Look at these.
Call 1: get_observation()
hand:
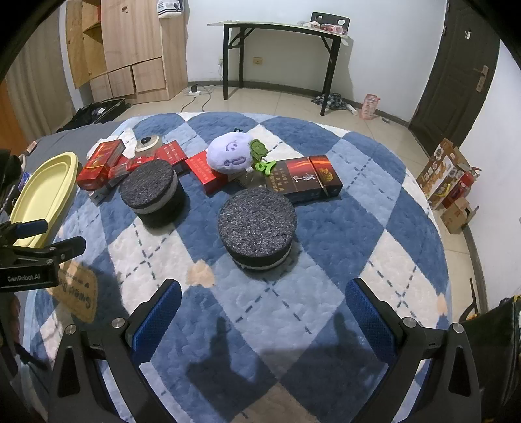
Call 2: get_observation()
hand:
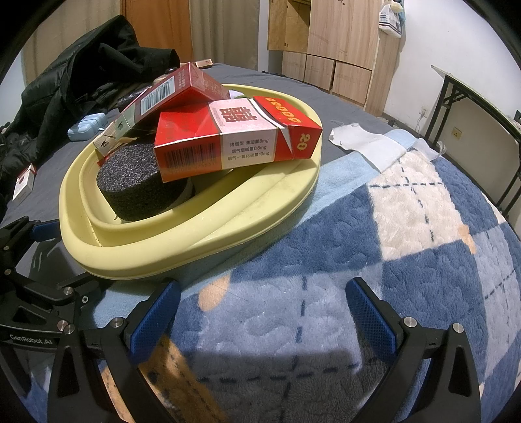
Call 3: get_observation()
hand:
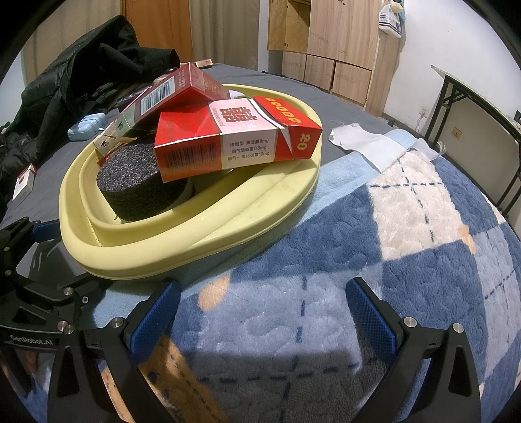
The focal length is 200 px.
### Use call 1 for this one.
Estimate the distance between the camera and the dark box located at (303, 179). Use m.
~0.264 metres.

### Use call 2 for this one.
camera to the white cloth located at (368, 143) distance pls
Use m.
~0.201 metres.

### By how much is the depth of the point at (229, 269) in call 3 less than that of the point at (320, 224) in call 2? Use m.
0.021 metres.

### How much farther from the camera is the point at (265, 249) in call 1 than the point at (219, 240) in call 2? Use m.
0.092 metres.

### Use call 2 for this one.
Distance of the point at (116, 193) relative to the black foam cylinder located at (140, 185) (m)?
~0.016 metres.

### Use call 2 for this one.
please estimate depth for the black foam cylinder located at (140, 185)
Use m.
~0.097 metres.

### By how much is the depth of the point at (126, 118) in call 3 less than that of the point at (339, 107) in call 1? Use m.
1.689 metres.

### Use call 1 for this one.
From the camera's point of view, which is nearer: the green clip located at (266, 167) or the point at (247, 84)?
The green clip located at (266, 167).

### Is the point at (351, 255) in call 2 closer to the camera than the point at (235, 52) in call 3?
Yes.

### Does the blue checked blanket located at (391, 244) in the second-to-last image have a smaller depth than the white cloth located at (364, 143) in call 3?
Yes.

